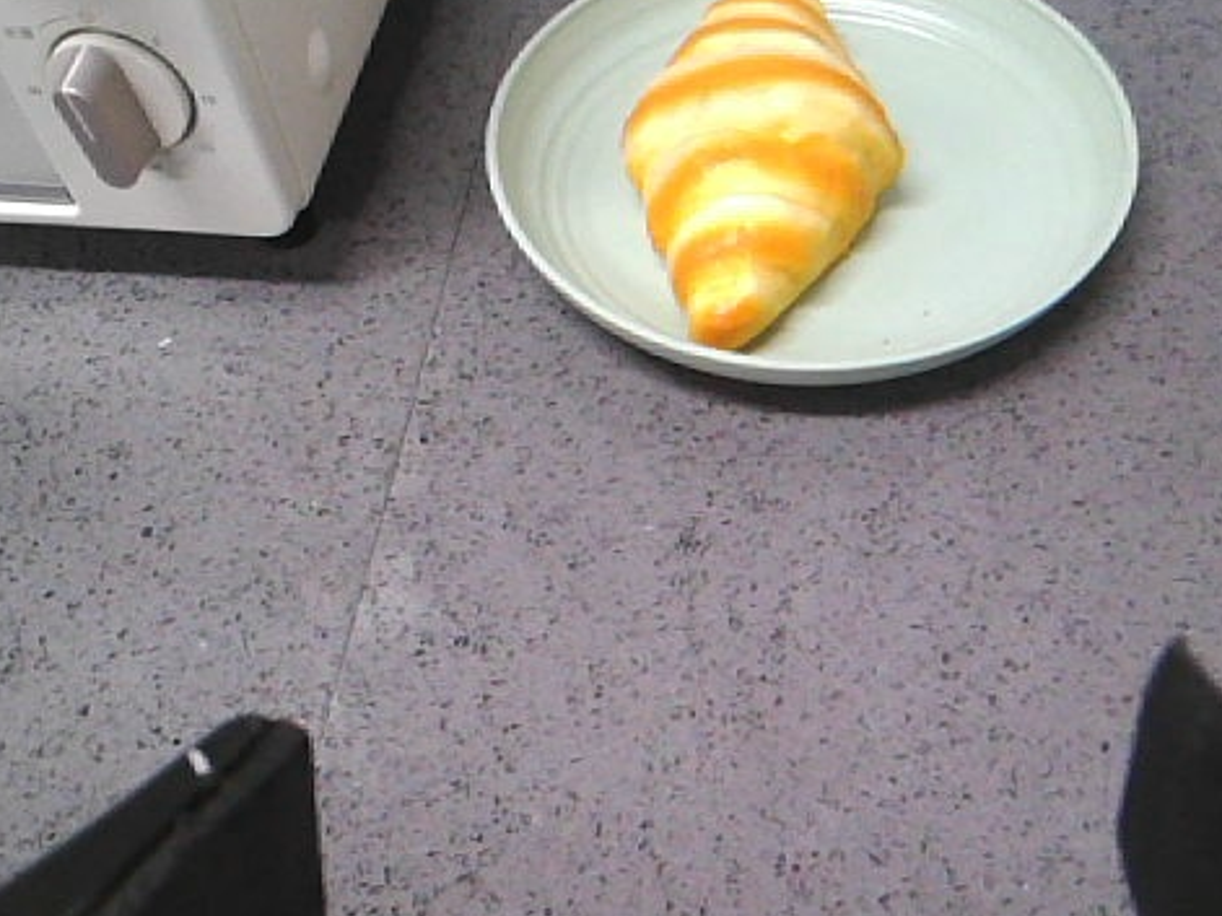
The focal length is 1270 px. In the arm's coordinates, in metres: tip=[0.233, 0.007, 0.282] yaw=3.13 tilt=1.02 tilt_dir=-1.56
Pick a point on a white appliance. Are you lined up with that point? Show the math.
White appliance: at (115, 40)
Where the gripper would land if it went straight down: below the picture
Offset right in the picture ~ -0.147 m
Offset up in the picture ~ 0.228 m
Picture right, in the arm's axes = (cos(yaw), sin(yaw)) = (cos(3.13), sin(3.13)) = (-1.000, 0.012)
Picture up, in the arm's axes = (-sin(yaw), cos(yaw)) = (-0.012, -1.000)
Move = offset right * picture right + offset up * picture up = -0.147 * (-1.000, 0.012) + 0.228 * (-0.012, -1.000) = (0.144, -0.230) m
New position = tip + move = (0.233, 0.007) + (0.144, -0.230) = (0.377, -0.223) m
Length of the move = sqrt(0.144**2 + (-0.230)**2) = 0.271 m
Lined up (within 0.02 m)? 0.271 >= 0.02, so no
